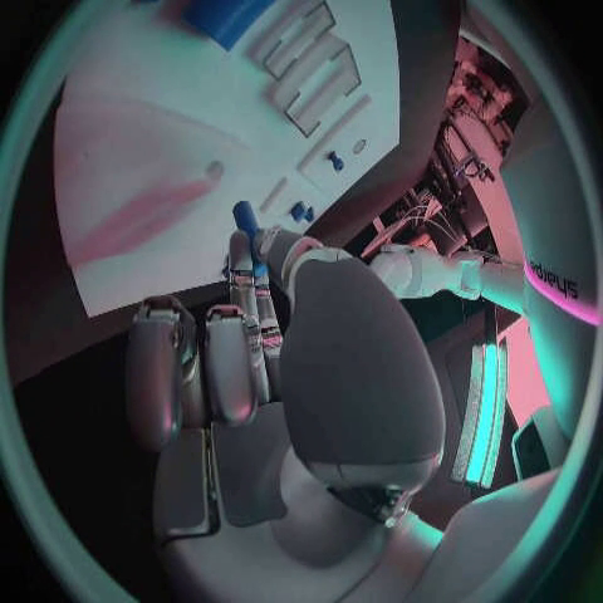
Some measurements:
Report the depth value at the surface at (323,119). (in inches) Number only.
5.4
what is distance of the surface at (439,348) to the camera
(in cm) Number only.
210.6
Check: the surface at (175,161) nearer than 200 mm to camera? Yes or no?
Yes.
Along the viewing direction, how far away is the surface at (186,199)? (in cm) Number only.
12.7
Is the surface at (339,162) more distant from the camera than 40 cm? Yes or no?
No.
